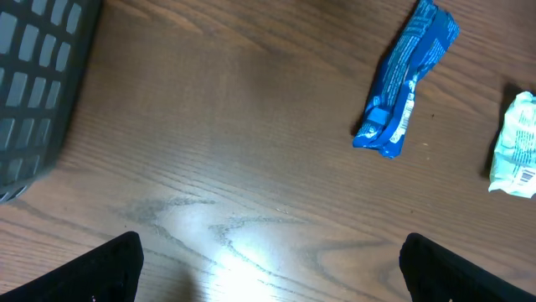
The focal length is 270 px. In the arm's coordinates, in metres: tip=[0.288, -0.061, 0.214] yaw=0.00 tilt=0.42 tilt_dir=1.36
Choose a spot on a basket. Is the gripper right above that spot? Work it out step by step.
Basket: at (38, 84)
Where the gripper would land: (251, 170)
Offset right in the picture ~ -0.181 m
Offset up in the picture ~ 0.082 m
Picture right, in the arm's axes = (cos(yaw), sin(yaw)) = (cos(0.00), sin(0.00)) = (1.000, 0.000)
Picture up, in the arm's axes = (-sin(yaw), cos(yaw)) = (0.000, 1.000)
Move = offset right * picture right + offset up * picture up = -0.181 * (1.000, 0.000) + 0.082 * (0.000, 1.000) = (-0.181, 0.082) m
Target = tip + move = (0.288, -0.061) + (-0.181, 0.082) = (0.107, 0.021) m
Distance to move = sqrt((-0.181)**2 + 0.082**2) = 0.199 m
Lined up (within 0.02 m)? 0.199 >= 0.02, so no
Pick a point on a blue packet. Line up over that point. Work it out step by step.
Blue packet: at (406, 80)
Where the gripper would land: (251, 170)
Offset right in the picture ~ 0.168 m
Offset up in the picture ~ 0.104 m
Picture right, in the arm's axes = (cos(yaw), sin(yaw)) = (cos(0.00), sin(0.00)) = (1.000, 0.000)
Picture up, in the arm's axes = (-sin(yaw), cos(yaw)) = (0.000, 1.000)
Move = offset right * picture right + offset up * picture up = 0.168 * (1.000, 0.000) + 0.104 * (0.000, 1.000) = (0.168, 0.104) m
Target = tip + move = (0.288, -0.061) + (0.168, 0.104) = (0.456, 0.043) m
Distance to move = sqrt(0.168**2 + 0.104**2) = 0.198 m
Already lined up (within 0.02 m)? 0.198 >= 0.02, so no
